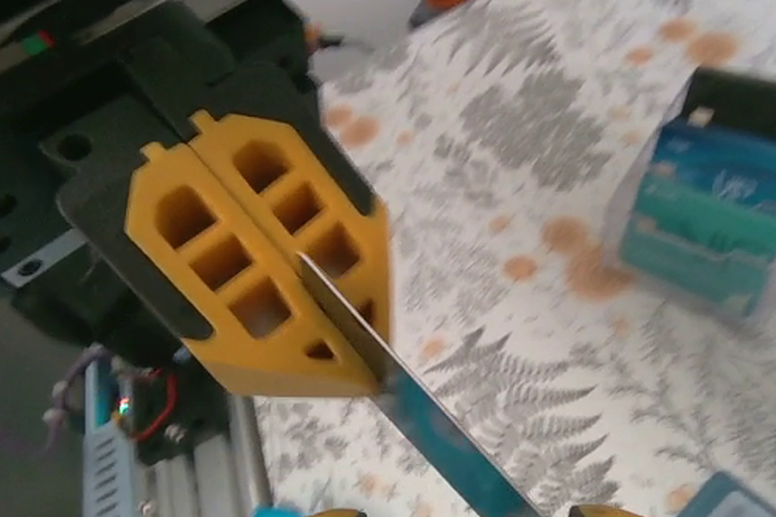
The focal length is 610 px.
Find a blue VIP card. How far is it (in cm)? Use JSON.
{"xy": [762, 175], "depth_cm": 34.0}
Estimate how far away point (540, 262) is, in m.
0.42
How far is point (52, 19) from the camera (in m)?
0.12
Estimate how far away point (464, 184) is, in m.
0.49
